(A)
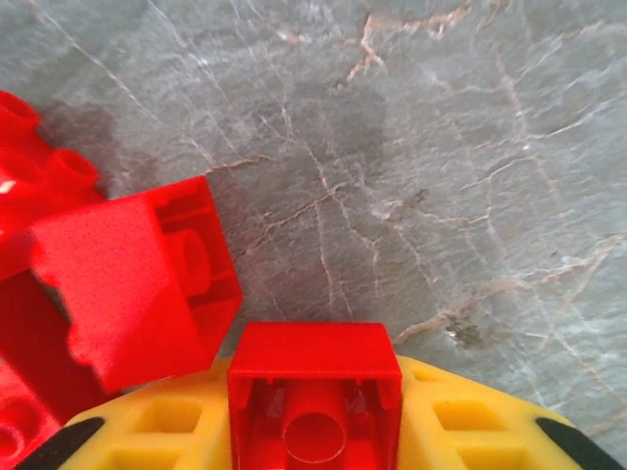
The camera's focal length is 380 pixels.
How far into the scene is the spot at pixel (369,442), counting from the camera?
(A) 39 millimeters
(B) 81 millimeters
B
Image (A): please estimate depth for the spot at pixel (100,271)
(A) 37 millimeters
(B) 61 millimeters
B
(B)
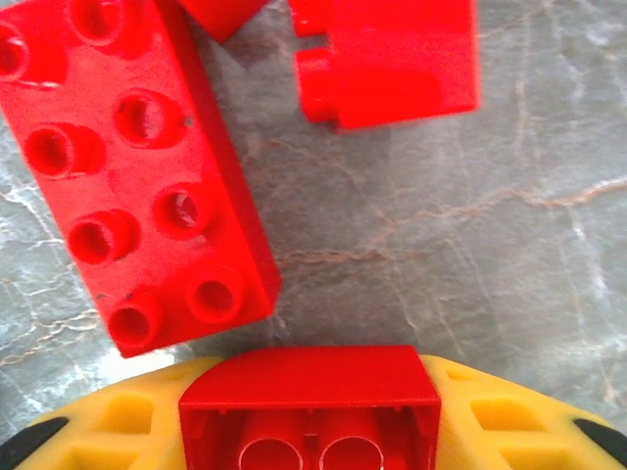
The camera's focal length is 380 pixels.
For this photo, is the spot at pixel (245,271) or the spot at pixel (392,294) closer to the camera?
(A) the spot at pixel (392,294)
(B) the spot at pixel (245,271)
B
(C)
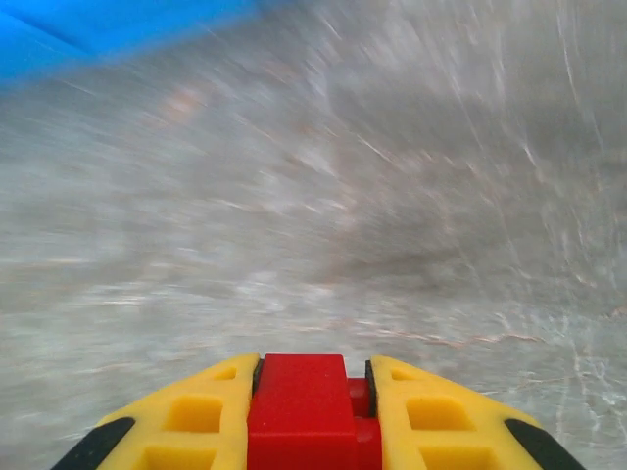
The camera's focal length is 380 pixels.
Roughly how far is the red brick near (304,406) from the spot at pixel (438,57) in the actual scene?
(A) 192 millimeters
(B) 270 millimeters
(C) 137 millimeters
C
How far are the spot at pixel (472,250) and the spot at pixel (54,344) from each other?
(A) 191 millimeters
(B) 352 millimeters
A
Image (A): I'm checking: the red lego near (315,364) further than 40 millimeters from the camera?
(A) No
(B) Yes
B
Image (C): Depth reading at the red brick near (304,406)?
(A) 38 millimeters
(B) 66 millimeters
B
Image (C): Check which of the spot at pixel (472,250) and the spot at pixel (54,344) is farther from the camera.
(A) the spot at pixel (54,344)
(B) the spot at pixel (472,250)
A
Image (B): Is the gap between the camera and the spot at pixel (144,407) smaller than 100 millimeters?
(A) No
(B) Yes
B
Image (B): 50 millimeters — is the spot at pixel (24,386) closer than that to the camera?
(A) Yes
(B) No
B
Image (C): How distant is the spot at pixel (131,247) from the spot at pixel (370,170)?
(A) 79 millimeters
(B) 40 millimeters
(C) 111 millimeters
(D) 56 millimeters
C
